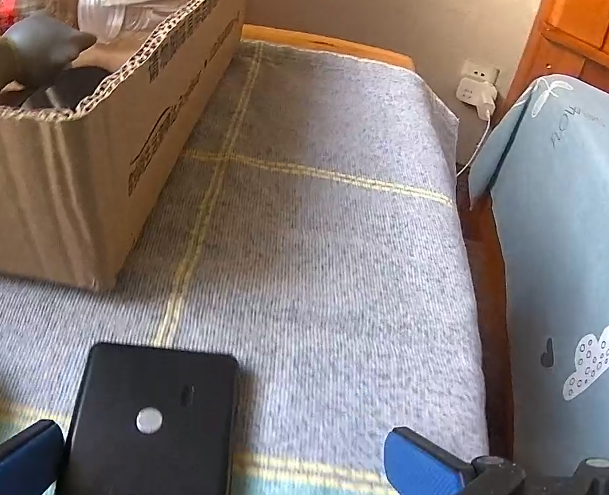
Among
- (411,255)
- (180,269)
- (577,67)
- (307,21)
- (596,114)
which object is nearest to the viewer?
(180,269)

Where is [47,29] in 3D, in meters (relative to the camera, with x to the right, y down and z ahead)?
(-0.133, -0.125, 0.228)

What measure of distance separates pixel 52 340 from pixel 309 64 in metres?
0.268

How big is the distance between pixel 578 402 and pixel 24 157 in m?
0.608

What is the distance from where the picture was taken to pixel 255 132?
0.270 metres

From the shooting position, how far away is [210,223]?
213 mm

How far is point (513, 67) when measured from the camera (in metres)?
1.023

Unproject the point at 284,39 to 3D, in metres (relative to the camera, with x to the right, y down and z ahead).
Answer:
(-0.011, -0.169, 0.377)

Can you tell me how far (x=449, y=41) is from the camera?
101.0 centimetres

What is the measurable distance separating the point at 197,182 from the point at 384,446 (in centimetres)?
14.9

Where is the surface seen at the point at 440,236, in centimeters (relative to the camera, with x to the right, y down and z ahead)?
(6.6, -0.6, 23.4)

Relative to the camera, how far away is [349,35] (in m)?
1.025

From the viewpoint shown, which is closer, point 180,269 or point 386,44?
point 180,269

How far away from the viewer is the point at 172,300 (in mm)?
180

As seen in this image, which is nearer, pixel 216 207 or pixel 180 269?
pixel 180 269

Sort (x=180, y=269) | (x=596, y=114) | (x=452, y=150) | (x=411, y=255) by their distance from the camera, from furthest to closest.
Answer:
1. (x=596, y=114)
2. (x=452, y=150)
3. (x=411, y=255)
4. (x=180, y=269)

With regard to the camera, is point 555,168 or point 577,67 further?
point 577,67

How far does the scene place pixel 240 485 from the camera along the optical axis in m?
0.136

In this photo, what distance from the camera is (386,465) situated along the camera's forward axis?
0.138m

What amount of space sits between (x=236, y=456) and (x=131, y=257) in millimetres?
93

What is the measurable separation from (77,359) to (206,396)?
50 mm

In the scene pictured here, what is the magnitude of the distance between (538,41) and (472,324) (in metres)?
0.838

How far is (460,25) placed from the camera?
3.207 ft
